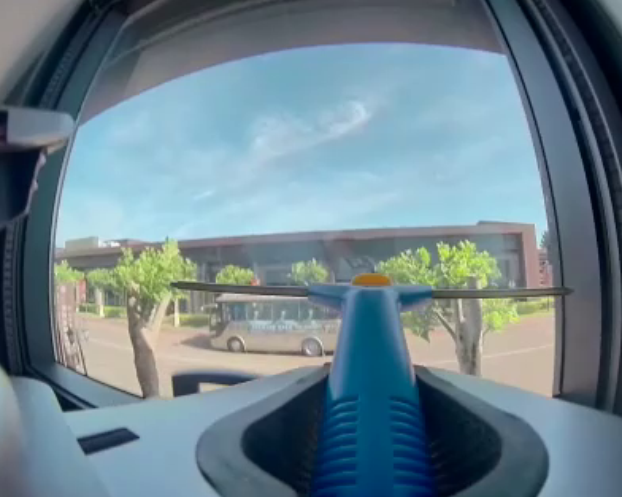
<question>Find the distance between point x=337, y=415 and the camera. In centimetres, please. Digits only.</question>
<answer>8</answer>
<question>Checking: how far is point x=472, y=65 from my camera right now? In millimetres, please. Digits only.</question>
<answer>317</answer>
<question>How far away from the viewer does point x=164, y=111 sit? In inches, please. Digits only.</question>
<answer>19</answer>
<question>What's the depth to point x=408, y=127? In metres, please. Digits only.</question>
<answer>0.35</answer>
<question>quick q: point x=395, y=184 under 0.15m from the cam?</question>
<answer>No</answer>
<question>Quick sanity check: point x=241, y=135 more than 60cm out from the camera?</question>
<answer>No</answer>
